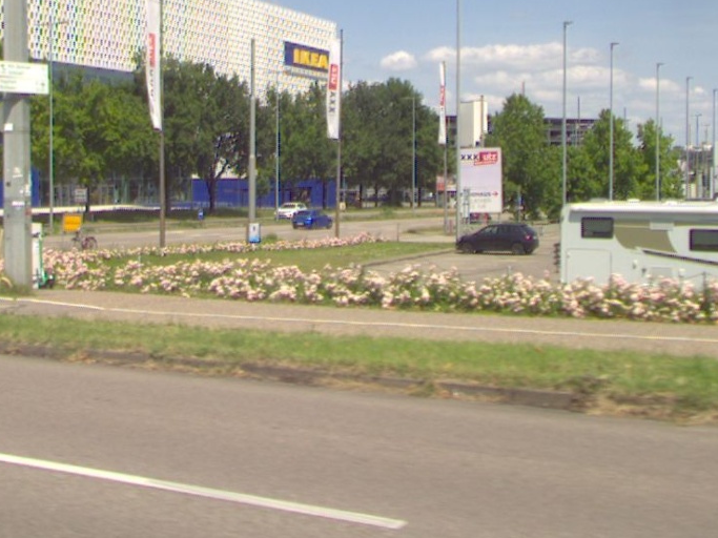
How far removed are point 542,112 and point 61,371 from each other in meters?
73.3

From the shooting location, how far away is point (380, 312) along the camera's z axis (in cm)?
1422

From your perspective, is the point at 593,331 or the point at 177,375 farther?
the point at 593,331

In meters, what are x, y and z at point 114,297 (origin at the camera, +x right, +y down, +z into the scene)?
(-4.04, 0.47, 16.72)

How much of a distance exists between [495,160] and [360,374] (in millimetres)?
63068

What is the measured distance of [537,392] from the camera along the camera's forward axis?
8.33 meters

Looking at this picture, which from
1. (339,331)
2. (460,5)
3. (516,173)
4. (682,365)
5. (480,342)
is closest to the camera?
(682,365)

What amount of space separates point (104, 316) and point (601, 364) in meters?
6.57

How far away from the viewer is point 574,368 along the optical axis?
8.82m

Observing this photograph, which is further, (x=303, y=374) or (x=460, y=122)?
(x=460, y=122)

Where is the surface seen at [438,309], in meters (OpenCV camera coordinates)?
(1.05, 0.52, 14.30)

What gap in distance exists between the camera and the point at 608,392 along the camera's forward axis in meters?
8.18

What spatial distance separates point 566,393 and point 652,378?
2.36 feet

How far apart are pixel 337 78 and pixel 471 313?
141ft

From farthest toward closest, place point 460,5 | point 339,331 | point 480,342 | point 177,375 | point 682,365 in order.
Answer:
1. point 460,5
2. point 339,331
3. point 480,342
4. point 177,375
5. point 682,365

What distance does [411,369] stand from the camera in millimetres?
8989

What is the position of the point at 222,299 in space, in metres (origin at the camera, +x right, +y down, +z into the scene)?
(-2.18, 0.47, 16.25)

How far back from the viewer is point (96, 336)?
35.7 ft

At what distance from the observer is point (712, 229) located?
24716 millimetres

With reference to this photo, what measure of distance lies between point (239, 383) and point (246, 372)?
37 cm

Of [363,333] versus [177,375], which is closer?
[177,375]

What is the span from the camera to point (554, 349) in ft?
31.8

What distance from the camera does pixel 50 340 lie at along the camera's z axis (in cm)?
1098
